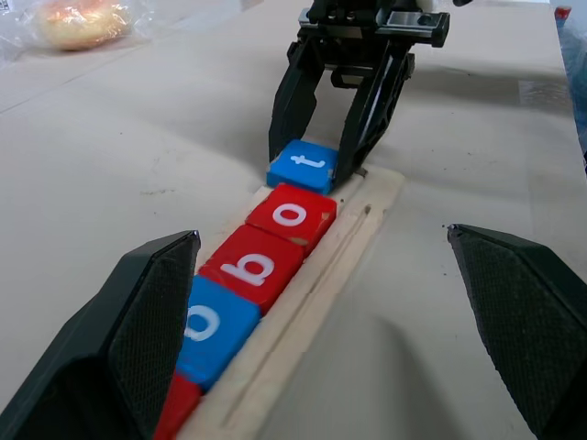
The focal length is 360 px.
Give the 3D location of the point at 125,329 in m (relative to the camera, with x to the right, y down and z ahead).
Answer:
(-0.029, 0.018, 0.061)

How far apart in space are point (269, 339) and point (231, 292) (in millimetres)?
22

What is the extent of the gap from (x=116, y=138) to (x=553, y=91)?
0.31 meters

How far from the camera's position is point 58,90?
29.9 cm

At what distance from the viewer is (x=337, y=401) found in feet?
0.36

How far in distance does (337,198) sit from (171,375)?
116 mm

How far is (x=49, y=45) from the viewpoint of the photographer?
1.166 feet

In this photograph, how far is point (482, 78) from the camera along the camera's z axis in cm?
28.7

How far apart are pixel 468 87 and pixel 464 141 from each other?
85 millimetres

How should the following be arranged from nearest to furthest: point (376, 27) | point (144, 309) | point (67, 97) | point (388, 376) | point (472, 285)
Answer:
point (144, 309)
point (472, 285)
point (388, 376)
point (376, 27)
point (67, 97)

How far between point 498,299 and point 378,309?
5.9 cm

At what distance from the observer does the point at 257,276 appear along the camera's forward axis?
0.443 ft

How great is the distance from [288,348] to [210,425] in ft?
0.11

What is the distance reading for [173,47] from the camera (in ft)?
1.20

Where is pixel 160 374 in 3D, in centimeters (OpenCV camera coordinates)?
(-2.7, 3.1, 7.4)

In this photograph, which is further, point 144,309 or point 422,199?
point 422,199

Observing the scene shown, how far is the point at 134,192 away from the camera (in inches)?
7.54

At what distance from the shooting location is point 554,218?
169 millimetres

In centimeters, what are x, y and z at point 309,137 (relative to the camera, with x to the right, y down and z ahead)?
(0.9, -5.2, 22.4)

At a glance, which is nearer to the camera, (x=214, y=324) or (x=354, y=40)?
(x=214, y=324)

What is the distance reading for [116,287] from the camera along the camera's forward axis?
68mm

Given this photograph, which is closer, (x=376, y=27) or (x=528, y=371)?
(x=528, y=371)

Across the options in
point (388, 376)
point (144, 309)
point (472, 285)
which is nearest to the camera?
point (144, 309)
